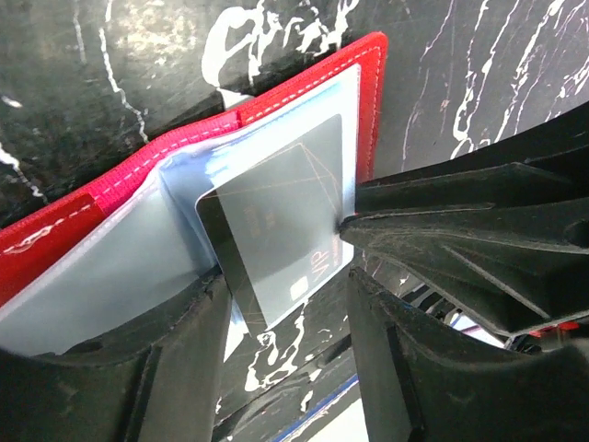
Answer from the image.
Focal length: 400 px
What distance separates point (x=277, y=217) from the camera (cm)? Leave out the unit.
13.2

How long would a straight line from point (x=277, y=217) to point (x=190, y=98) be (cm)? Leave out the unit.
4.7

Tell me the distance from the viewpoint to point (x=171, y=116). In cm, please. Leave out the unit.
10.5

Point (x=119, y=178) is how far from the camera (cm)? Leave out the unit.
10.0

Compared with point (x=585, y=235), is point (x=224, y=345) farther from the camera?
Yes.

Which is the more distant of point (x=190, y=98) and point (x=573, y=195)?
point (x=573, y=195)

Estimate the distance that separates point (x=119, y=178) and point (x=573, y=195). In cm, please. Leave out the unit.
13.6

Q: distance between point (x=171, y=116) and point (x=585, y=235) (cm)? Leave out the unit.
11.8

